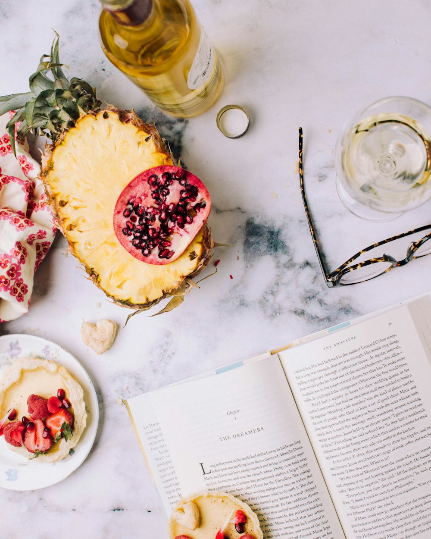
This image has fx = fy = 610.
- Distance from the sliced pineapple half @ (96, 197) to the sliced strawberry @ (36, 437)?
- 233mm
- Say the depth of the sliced pineapple half.
- 500mm
- The sliced strawberry @ (36, 437) — depth?
- 566mm
